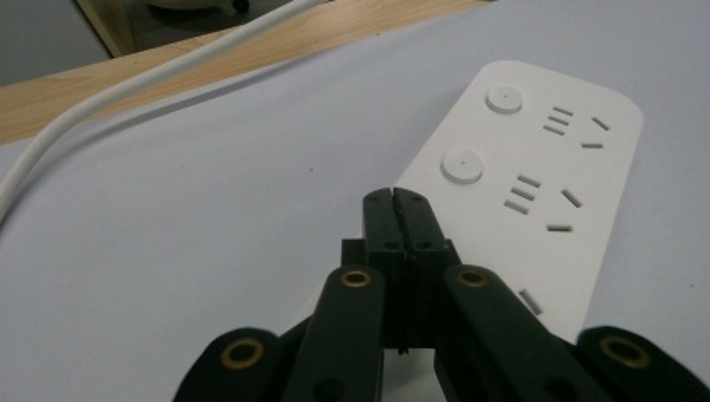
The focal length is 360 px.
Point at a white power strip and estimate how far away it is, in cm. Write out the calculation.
Position in the image: (518, 168)
Edge pixels: (450, 110), (610, 230)
Apparent span = sqrt((610 - 450)^2 + (230 - 110)^2) = 200 px
True span ≈ 6.9 cm
Depth = focal length * true span / apparent span = 360 * 6.9 / 200 = 12.4 cm
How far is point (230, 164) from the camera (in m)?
0.175
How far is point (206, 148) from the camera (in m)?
0.182
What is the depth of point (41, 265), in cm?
14.7
